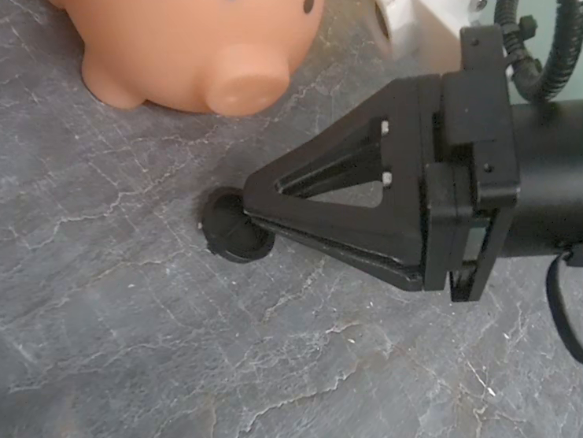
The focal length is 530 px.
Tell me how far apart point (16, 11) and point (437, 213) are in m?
0.195

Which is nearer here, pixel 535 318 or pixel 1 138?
pixel 1 138

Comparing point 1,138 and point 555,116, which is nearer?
point 555,116

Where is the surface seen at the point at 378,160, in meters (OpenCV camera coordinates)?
(0.038, -0.023, 0.230)

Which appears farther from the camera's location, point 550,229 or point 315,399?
point 315,399

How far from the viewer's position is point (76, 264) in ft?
0.656

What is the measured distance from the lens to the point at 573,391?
34.2 cm

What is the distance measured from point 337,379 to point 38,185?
143 millimetres

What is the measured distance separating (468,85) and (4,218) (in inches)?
6.47

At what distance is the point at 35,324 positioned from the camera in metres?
0.181

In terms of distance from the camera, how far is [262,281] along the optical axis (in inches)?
9.52

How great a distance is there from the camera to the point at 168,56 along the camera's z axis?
209 mm

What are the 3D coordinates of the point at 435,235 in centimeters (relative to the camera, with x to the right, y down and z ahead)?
(5.0, 0.6, 17.8)

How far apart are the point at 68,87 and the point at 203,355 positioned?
0.121 meters

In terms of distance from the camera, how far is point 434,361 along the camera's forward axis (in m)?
0.279

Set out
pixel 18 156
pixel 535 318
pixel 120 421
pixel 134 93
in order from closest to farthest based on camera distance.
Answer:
1. pixel 120 421
2. pixel 18 156
3. pixel 134 93
4. pixel 535 318

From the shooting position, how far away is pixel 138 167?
238mm

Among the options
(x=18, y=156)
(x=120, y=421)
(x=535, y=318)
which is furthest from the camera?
(x=535, y=318)

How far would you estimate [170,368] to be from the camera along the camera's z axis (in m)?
0.198

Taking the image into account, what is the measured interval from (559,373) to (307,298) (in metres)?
0.210

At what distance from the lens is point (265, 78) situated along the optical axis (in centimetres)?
21.6

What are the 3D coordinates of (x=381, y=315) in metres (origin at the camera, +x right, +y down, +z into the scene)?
(0.049, 0.049, 0.274)

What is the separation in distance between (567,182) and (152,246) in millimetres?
160
